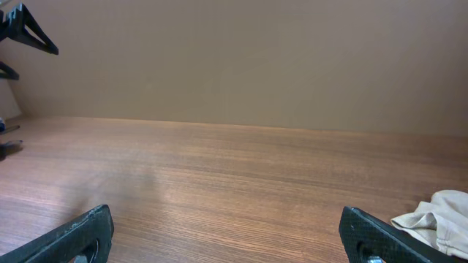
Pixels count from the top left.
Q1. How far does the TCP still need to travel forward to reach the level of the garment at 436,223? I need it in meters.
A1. 0.144m.

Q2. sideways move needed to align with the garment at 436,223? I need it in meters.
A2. 0.248m right.

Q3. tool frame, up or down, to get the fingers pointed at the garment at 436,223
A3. Down.

